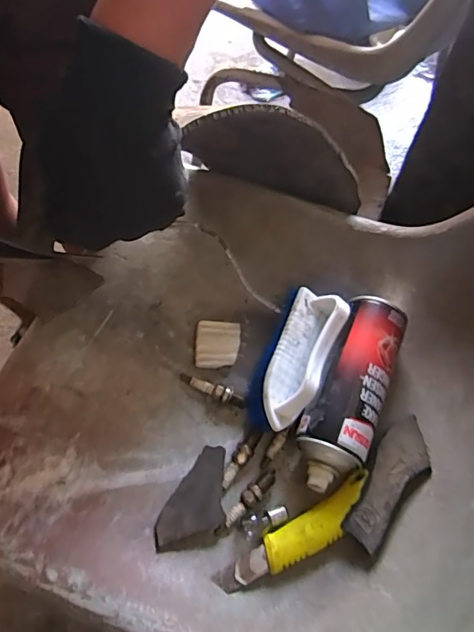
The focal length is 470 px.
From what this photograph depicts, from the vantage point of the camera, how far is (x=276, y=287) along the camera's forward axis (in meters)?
0.532

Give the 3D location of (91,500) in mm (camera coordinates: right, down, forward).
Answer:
(-125, 158, 404)

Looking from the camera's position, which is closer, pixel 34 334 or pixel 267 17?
pixel 34 334

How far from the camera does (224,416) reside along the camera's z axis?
0.471 m

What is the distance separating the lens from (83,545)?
14.93 inches

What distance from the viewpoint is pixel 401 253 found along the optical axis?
0.520m

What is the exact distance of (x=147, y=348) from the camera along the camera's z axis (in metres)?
0.479

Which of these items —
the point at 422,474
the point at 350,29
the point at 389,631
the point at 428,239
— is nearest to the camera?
the point at 389,631

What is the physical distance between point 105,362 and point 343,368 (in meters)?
0.230

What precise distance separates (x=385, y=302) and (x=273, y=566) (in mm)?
262

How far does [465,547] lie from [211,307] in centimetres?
31.1

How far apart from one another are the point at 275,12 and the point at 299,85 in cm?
10.8

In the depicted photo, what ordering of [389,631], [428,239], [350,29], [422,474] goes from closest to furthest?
[389,631]
[422,474]
[428,239]
[350,29]

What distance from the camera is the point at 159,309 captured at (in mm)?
495

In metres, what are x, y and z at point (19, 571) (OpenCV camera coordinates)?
(-0.163, 0.191, 0.354)

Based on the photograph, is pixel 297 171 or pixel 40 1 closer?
pixel 40 1

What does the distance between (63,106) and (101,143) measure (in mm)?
30

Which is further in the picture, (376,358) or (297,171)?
(297,171)

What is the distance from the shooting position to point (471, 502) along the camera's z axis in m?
0.376

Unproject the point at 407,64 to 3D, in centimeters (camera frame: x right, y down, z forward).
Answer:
(23.1, -34.1, 63.9)

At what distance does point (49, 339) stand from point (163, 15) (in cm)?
31.9

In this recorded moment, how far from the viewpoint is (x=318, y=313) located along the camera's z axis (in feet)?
1.595

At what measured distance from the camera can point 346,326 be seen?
1.509 ft
